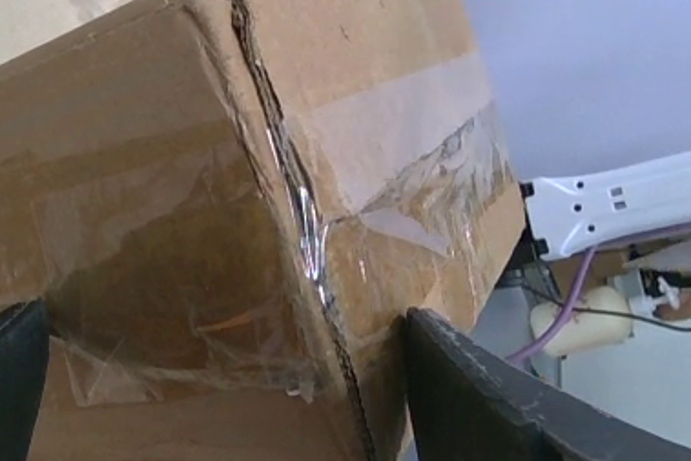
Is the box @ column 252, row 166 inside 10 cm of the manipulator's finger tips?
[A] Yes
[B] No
A

